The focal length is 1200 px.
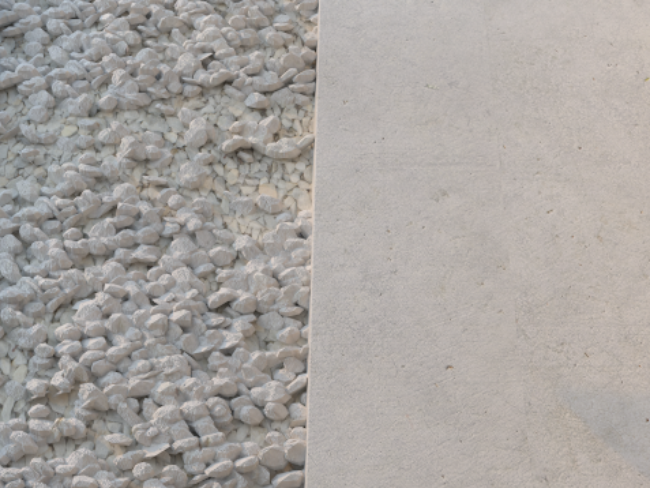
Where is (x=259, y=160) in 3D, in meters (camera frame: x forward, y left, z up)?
(2.68, 0.15, 0.18)

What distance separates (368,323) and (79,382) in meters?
0.57

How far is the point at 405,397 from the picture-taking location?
7.36 ft

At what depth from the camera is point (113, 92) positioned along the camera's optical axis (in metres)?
2.75

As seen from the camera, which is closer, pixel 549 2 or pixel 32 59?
pixel 32 59

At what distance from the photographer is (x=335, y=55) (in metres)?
2.86

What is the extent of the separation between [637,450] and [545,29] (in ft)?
3.87

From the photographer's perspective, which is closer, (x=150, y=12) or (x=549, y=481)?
(x=549, y=481)

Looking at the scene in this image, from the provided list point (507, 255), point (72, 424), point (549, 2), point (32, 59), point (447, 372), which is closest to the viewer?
point (72, 424)

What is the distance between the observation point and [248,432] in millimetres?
2210

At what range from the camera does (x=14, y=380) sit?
2.20 metres

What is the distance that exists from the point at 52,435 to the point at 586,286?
110cm

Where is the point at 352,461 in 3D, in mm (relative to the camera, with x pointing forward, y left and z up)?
(2137, -49, -387)

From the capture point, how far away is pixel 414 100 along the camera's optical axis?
279cm

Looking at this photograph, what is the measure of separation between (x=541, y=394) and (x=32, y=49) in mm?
1416

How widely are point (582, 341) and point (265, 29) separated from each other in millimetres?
1113

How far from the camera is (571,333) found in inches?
94.1

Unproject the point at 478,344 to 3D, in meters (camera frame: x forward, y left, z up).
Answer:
(2.34, -0.29, -0.19)

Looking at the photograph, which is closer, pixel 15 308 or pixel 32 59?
pixel 15 308

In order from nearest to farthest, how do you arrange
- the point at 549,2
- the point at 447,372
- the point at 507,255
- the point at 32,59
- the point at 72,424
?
the point at 72,424 → the point at 447,372 → the point at 507,255 → the point at 32,59 → the point at 549,2

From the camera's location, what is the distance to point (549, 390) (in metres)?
2.29

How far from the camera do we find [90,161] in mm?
2588

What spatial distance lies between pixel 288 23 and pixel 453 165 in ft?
1.95
